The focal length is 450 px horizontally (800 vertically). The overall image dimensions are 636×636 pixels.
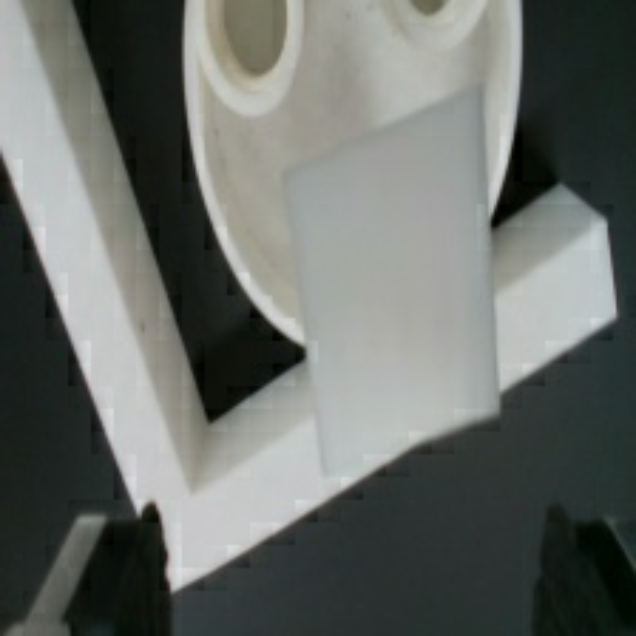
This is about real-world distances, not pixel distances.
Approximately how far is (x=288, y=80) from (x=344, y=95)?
0.028 m

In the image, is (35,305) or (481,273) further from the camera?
(35,305)

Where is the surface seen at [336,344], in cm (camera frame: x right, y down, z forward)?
(0.3, 0.3, 8.3)

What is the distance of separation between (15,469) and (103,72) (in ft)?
0.351

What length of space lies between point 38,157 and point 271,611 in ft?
0.469

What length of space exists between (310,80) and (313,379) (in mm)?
87

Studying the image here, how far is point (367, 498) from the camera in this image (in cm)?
19.9

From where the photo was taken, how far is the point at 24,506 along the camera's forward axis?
7.76 inches

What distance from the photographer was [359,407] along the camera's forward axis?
0.282ft

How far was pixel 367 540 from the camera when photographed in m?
0.203

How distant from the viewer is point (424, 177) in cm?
7.8

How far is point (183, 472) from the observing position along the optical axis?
0.161 metres

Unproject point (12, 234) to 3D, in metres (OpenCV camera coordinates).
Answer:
(-0.118, -0.017, 0.171)

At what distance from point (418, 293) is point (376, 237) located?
0.40 inches

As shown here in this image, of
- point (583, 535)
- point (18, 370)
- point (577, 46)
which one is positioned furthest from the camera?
point (18, 370)

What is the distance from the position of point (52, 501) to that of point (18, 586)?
34 millimetres

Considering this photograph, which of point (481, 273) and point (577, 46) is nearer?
point (481, 273)

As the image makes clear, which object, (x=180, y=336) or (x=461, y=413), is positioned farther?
(x=180, y=336)

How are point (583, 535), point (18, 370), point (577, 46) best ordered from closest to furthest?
point (583, 535), point (577, 46), point (18, 370)

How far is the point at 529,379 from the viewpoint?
18.8 centimetres

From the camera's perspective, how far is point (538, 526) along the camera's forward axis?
20.4 cm

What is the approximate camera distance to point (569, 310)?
0.488ft

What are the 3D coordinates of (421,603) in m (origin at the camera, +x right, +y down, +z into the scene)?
(0.047, 0.077, 0.211)
